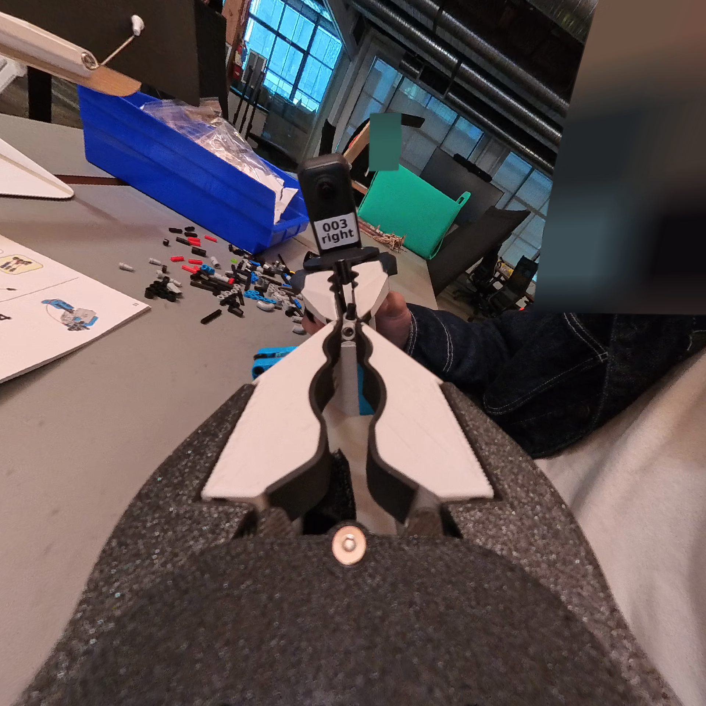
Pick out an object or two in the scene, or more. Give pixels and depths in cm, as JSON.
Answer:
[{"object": "grey table", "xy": [114, 382], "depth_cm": 19.8}, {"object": "bright blue bin", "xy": [183, 168], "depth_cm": 40.4}]

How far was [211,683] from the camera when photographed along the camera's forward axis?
0.038 m

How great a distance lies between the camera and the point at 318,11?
491.9 cm

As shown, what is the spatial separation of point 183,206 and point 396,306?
1.201ft

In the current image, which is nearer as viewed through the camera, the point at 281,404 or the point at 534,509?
the point at 534,509

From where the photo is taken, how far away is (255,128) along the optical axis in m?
4.568

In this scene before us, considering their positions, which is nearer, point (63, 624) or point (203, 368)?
point (63, 624)

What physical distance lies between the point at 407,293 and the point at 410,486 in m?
0.728

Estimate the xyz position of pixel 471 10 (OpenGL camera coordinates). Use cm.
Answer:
(152.4, 440.3, -380.8)

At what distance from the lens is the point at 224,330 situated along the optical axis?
0.960ft

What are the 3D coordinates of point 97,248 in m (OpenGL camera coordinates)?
(-0.252, 0.104, -0.293)

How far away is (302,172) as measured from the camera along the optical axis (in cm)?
24.8

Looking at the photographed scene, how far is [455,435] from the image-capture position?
3.03 inches

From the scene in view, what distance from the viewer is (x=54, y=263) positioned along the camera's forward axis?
0.814ft

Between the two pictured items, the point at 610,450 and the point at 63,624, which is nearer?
the point at 63,624

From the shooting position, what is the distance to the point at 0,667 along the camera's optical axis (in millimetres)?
101

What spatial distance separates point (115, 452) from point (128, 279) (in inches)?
7.33

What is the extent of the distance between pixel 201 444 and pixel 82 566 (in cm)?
11.8
